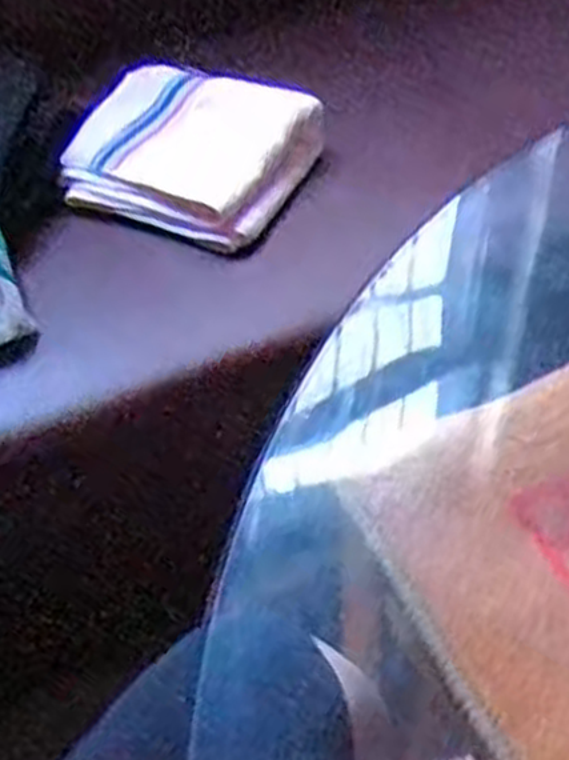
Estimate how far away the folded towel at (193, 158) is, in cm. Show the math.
Endpoints: (87, 115), (301, 184)
Real size ≈ 19.5 cm
Size in the image = sqrt((301 - 87)^2 + (184 - 115)^2) = 225 px
Focal length ≈ 1010 px
Distance = focal length * real size / size in the image = 1010 * 19.5 / 225 = 87.5 cm
